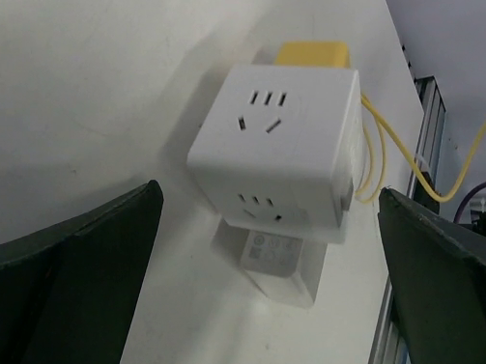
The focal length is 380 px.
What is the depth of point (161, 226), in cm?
17.0
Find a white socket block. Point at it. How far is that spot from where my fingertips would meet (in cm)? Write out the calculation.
Where the fingertips would meet: pixel (268, 194), depth ~ 14.9 cm
White socket block: pixel (275, 158), depth ~ 14.0 cm
Forward = object depth - fingertip depth = 14.0 - 14.9 = -0.9 cm
Right of the fingertips ~ 0.3 cm
Down from the fingertips ~ -1.4 cm
Total distance = sqrt(forward**2 + right**2 + down**2) = sqrt((-0.9)**2 + 0.3**2 + (-1.4)**2) = 1.7 cm
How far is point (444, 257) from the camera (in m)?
0.087
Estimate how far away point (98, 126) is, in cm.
15.1
